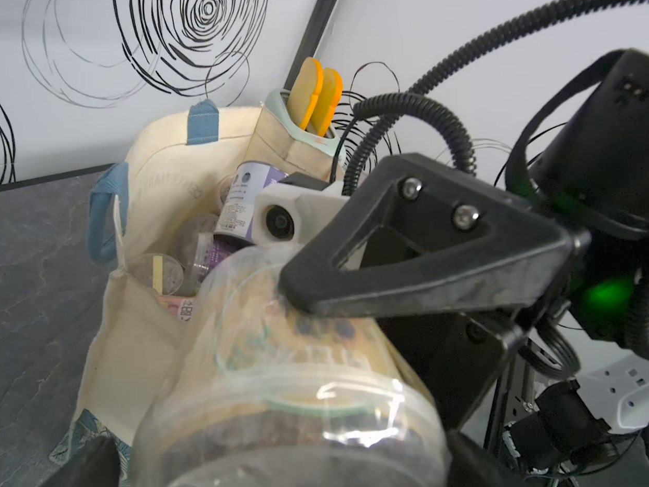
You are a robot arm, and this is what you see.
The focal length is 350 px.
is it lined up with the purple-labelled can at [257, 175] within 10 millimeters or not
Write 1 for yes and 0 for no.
0
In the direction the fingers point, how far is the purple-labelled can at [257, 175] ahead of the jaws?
299 millimeters.
